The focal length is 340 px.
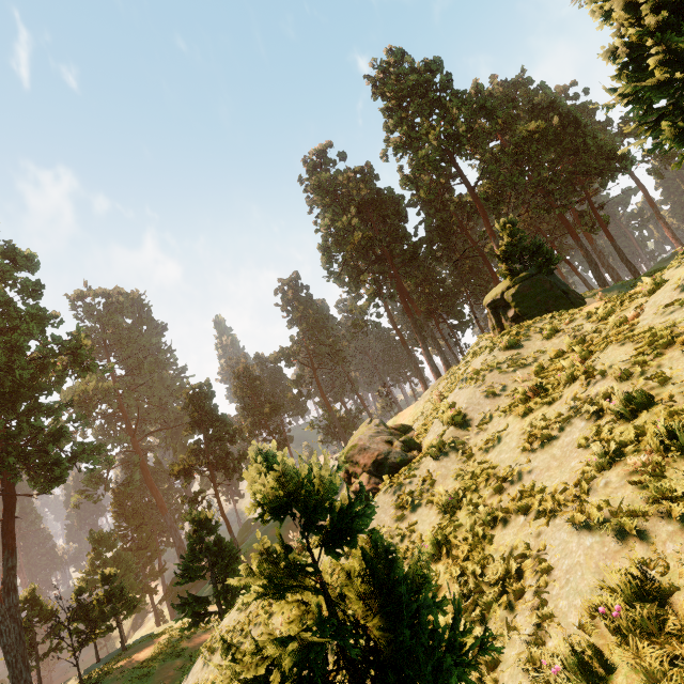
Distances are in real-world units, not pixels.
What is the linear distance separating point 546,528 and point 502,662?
2.08 meters

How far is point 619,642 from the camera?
3.61m

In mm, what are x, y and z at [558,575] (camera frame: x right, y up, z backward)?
(3055, -3297, -4828)

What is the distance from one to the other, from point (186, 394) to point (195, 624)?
27.6 metres

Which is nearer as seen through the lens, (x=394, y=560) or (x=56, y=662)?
(x=394, y=560)

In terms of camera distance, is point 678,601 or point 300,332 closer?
point 678,601

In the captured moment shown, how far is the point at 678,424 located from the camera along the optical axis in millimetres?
4602

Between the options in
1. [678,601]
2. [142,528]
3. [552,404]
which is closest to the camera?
[678,601]

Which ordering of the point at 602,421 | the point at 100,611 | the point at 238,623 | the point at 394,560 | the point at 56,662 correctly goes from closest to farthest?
the point at 394,560 → the point at 602,421 → the point at 238,623 → the point at 100,611 → the point at 56,662

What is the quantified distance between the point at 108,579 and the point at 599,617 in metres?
37.1

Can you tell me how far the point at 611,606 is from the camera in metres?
3.87

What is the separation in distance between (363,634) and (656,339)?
26.8 feet

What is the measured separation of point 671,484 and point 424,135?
33838 millimetres

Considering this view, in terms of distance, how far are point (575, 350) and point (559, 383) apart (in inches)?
48.4

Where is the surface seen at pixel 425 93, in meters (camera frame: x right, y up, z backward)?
(7.86, 23.27, -32.03)

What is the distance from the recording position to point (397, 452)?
1275 centimetres

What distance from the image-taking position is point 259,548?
6.28ft

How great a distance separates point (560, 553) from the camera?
16.6 ft

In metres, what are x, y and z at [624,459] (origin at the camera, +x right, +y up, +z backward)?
(4.40, -1.82, -5.32)

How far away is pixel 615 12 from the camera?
38.8ft

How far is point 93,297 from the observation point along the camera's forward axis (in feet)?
208

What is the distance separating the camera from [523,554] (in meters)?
5.88

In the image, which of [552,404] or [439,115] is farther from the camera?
[439,115]
